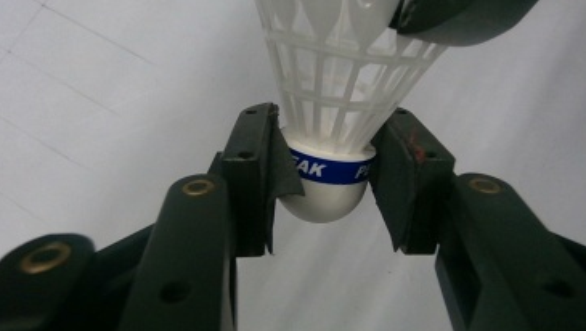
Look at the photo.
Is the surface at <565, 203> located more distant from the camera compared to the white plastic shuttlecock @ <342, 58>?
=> yep
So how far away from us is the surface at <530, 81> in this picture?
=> about 16.3 centimeters
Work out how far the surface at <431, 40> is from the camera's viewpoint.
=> about 6.0 centimeters
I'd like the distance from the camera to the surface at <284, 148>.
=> about 7.9 centimeters
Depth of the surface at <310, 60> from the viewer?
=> about 6.6 centimeters
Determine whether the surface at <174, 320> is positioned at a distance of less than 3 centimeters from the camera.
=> nope
